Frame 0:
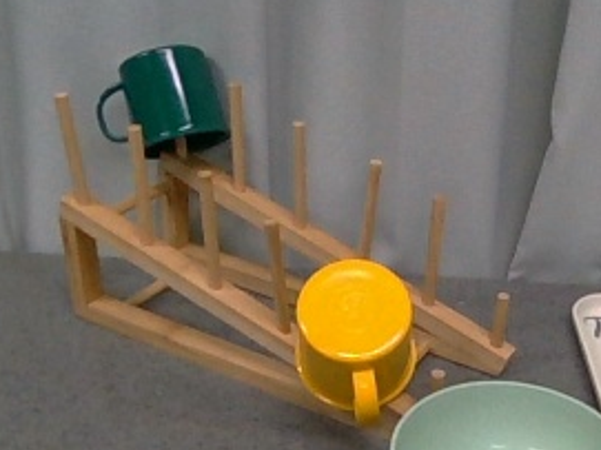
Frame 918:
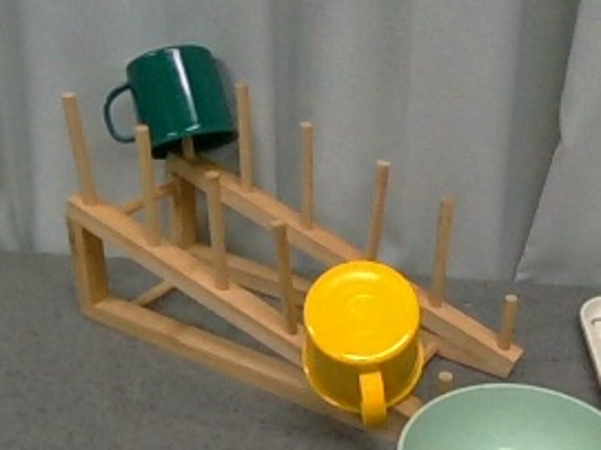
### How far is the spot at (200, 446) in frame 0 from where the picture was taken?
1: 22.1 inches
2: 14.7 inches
1

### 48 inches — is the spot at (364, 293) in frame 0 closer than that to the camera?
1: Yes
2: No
1

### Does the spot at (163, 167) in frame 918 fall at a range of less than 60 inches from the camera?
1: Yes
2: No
1

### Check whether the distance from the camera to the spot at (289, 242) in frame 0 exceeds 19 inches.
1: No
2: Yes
2

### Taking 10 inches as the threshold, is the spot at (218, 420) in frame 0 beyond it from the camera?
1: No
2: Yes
2

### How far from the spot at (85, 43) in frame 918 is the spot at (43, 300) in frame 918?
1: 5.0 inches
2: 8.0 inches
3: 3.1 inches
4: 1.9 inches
2

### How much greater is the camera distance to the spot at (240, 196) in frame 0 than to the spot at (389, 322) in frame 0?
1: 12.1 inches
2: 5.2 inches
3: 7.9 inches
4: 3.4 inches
3

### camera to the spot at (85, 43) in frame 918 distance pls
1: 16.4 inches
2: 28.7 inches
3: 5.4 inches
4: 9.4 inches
2

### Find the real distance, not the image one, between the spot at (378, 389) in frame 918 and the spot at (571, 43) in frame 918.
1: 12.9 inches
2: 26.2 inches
1

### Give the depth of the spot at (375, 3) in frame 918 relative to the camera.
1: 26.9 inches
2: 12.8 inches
1

